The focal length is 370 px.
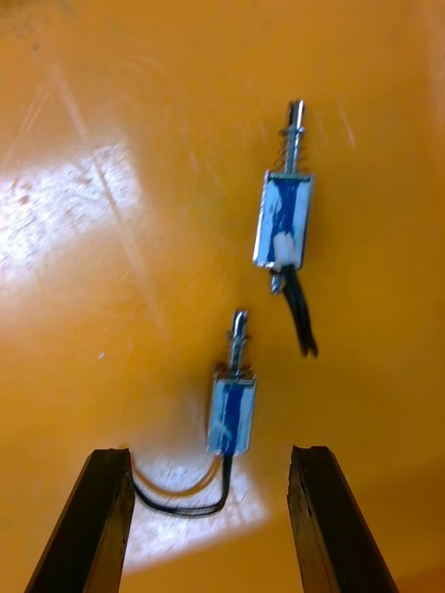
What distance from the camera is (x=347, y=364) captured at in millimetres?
140

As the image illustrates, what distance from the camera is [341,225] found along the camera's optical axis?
12.9 cm

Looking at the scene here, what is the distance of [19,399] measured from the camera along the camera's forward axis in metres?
0.137

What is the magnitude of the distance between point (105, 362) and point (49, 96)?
0.093 metres

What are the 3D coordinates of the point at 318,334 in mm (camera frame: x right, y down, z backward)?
(39, 18, -137)

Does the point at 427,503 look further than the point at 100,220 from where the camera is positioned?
Yes

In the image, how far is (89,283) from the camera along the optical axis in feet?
0.425

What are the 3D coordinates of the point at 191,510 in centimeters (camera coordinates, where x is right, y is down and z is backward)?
(-0.9, 9.3, -15.1)

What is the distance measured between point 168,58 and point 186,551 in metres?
0.192

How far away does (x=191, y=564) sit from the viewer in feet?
0.515

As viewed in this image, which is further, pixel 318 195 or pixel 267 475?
pixel 267 475

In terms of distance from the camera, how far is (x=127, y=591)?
158 mm

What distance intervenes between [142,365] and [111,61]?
10.4 centimetres

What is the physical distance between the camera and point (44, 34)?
11.3 cm

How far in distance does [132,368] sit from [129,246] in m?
0.046

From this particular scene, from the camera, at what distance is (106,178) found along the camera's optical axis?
0.122 m

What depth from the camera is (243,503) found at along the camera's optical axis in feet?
0.496

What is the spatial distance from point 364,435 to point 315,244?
81mm

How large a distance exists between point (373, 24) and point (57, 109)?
10.6 centimetres

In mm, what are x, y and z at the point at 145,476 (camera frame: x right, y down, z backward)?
(-28, 77, -147)

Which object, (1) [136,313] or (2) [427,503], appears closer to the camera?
(1) [136,313]
